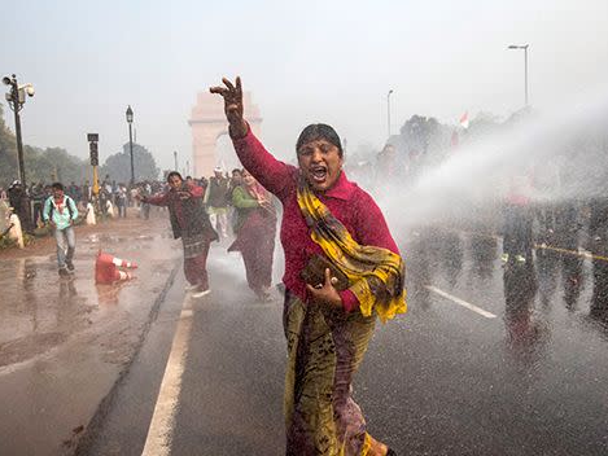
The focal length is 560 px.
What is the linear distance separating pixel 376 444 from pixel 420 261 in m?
7.63

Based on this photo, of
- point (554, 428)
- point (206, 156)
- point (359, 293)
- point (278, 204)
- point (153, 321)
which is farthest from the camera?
point (206, 156)

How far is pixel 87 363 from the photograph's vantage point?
4865 mm

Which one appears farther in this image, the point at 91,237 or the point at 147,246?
the point at 91,237

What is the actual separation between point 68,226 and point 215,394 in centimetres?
712

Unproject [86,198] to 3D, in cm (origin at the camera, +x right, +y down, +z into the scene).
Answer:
(-1285, -172, 3314)

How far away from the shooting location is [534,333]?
212 inches

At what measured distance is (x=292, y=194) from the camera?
2.64 meters

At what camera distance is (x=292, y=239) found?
2566 millimetres

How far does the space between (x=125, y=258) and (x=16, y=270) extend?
2.16 m

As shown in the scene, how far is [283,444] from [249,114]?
78147 mm

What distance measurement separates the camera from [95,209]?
28293mm

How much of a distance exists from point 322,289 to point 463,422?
176 cm

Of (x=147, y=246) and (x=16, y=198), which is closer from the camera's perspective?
(x=147, y=246)

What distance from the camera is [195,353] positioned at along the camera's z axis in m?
5.17

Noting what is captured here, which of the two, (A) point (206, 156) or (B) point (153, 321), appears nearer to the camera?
(B) point (153, 321)

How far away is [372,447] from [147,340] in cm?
360

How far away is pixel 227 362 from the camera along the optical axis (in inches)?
191

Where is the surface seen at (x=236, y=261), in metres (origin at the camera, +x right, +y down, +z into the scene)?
(-1.45, 0.71, 12.09)

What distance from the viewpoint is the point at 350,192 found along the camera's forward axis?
2.54 meters

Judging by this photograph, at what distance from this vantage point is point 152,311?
274 inches

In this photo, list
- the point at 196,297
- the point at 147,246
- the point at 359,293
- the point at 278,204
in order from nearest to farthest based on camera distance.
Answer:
the point at 359,293, the point at 196,297, the point at 147,246, the point at 278,204

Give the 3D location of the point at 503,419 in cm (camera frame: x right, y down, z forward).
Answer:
(125, 119, 350)
